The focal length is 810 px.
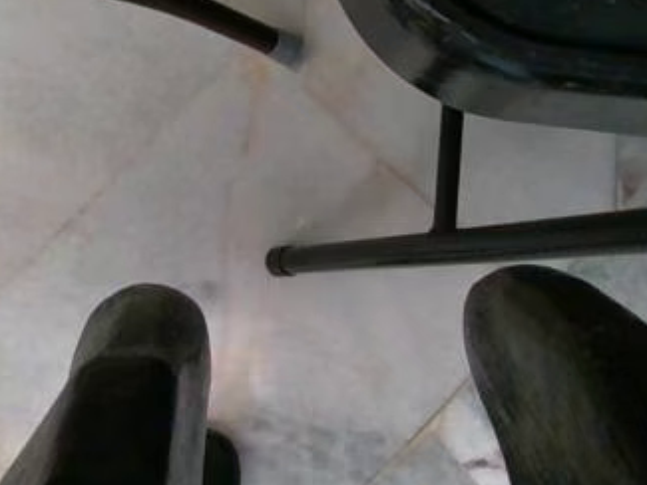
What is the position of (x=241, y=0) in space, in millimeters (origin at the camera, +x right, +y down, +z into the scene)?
(-68, -198, 668)

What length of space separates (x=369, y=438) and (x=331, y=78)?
0.961ft

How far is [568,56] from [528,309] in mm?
162

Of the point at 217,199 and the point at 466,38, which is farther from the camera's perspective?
the point at 217,199

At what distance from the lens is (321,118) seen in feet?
2.179

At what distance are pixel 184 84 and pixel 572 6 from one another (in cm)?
46.5

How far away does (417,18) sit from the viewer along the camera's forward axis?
0.232m

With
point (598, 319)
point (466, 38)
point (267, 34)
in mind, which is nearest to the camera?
point (598, 319)

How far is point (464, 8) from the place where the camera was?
23.0 centimetres

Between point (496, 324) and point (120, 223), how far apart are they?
579mm

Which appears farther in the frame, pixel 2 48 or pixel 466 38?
pixel 2 48

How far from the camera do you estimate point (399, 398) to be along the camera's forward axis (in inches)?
25.62

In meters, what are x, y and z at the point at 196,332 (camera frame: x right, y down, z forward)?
(-0.016, 0.011, 0.100)

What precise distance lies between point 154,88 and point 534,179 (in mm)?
318

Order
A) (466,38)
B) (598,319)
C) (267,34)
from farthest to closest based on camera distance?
1. (267,34)
2. (466,38)
3. (598,319)

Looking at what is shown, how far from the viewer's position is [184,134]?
65.5 cm

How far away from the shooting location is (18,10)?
0.653m

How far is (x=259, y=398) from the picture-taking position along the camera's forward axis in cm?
64.3

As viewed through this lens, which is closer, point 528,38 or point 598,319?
point 598,319

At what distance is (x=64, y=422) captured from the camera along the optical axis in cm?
6.9

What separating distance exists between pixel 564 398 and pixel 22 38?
0.658 meters

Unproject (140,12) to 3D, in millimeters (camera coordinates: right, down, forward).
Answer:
(-152, -189, 661)

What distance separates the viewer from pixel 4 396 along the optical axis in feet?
2.044
